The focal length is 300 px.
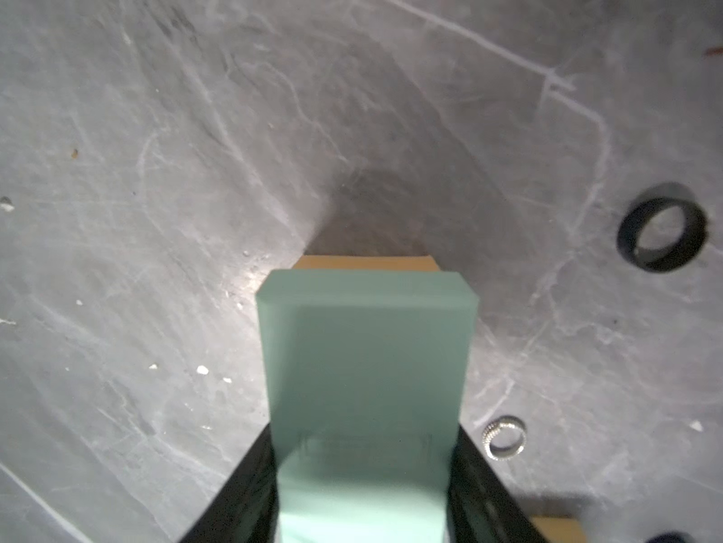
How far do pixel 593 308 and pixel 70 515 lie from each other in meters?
0.276

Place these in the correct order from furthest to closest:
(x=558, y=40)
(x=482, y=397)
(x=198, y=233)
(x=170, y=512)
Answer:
(x=170, y=512)
(x=482, y=397)
(x=198, y=233)
(x=558, y=40)

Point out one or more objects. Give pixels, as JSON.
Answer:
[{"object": "silver ring", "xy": [490, 437]}, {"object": "mint box", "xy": [363, 358]}]

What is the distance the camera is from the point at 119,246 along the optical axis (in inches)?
4.47

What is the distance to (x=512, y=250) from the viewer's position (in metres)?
0.111

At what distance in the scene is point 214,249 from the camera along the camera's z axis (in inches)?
4.45

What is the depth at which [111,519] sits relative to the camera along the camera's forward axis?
0.166 m

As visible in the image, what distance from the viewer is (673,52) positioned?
90 mm

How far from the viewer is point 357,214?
0.353ft

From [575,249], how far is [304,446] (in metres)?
0.108

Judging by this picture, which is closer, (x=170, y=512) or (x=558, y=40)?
(x=558, y=40)

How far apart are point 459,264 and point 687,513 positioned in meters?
0.168

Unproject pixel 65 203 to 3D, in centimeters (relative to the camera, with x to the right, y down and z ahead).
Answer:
(-10.9, -2.3, 10.8)

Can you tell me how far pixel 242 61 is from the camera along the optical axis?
0.092m

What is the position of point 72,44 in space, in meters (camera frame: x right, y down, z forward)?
(-0.091, -0.066, 0.092)

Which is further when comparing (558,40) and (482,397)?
(482,397)

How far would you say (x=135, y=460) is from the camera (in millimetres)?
151

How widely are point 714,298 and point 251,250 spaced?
17.1cm
